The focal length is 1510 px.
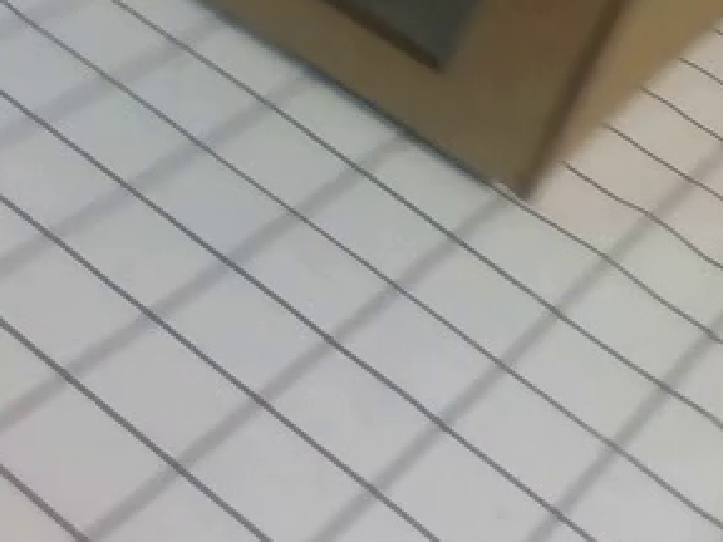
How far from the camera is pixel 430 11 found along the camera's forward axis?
578 millimetres

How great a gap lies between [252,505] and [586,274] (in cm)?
18.0

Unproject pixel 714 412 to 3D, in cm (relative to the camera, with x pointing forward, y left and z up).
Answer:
(55.0, -12.6, -5.0)

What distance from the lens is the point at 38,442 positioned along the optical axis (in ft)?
1.507

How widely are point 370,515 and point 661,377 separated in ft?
0.451

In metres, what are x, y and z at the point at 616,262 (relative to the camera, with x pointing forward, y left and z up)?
(0.592, -0.099, 0.004)

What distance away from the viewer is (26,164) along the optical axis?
0.538 m

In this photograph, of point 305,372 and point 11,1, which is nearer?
point 305,372

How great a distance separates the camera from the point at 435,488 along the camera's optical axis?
49.0 centimetres

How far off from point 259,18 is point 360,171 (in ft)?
0.285

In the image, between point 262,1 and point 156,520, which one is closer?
point 156,520

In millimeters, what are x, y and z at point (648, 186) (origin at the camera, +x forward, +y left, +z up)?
(631, -120, 35)

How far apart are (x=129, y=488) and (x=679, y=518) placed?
183 millimetres

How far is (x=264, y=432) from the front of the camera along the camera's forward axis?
485mm

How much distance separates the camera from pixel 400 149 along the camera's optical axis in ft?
1.975

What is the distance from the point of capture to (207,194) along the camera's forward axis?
0.553 meters

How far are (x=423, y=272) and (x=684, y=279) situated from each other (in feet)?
0.364

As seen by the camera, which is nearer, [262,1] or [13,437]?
[13,437]

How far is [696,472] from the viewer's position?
1.728 ft

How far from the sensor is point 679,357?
564 mm

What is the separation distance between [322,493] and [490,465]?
61mm
